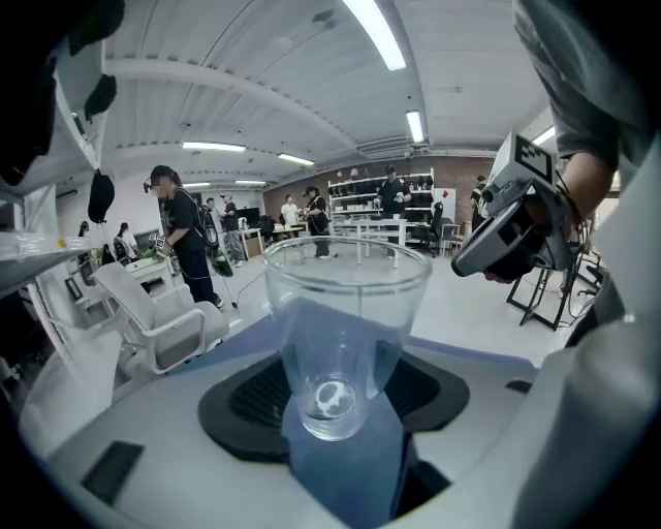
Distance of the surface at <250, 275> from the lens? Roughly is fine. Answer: 2.6 meters.
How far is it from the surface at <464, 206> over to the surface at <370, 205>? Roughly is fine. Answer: 2.3 meters.
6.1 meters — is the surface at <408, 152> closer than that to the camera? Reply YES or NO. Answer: YES.
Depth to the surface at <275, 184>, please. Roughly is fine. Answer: 5.0 meters.
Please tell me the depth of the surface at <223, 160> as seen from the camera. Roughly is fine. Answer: 3.1 meters.
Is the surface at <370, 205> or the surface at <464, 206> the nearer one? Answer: The surface at <464, 206>.
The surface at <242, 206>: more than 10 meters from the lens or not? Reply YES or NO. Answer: NO.
